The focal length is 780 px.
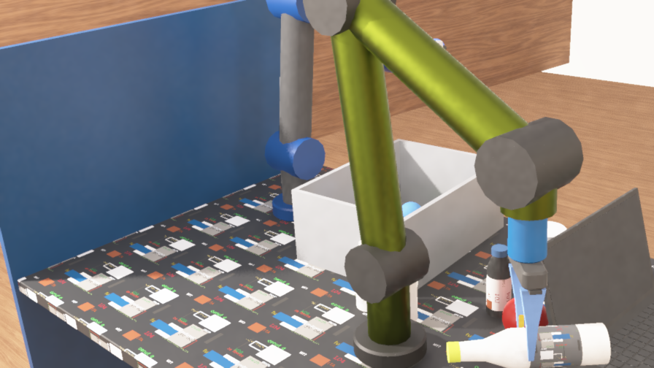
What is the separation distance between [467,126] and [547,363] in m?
0.372

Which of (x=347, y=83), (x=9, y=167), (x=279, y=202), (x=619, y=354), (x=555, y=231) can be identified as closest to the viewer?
(x=347, y=83)

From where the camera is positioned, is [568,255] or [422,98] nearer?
[422,98]

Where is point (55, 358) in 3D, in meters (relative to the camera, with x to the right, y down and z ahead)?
(-0.650, 0.417, 1.877)

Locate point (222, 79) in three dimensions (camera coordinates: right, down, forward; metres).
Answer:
(-0.273, -0.273, 2.058)

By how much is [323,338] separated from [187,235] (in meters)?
0.594

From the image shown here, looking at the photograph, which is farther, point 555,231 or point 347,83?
point 555,231

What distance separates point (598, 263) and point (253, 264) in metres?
0.745

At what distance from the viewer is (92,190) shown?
184.9cm

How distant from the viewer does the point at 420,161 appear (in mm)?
1949

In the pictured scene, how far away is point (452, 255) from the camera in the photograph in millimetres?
1695

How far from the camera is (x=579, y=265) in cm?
136.0

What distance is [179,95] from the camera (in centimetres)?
197.0

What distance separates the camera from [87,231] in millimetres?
1863

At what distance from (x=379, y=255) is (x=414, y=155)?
2.306 feet

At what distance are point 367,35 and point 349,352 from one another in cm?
58.2

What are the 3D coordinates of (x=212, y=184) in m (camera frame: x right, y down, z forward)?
(-0.309, 0.001, 2.108)

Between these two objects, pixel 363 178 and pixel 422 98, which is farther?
pixel 363 178

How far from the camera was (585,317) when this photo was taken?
1.367 metres

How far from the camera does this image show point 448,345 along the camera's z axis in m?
1.165

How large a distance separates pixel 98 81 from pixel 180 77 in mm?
229

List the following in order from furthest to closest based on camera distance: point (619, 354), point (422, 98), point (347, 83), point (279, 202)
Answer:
point (279, 202)
point (619, 354)
point (347, 83)
point (422, 98)

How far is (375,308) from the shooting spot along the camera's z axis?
1349mm
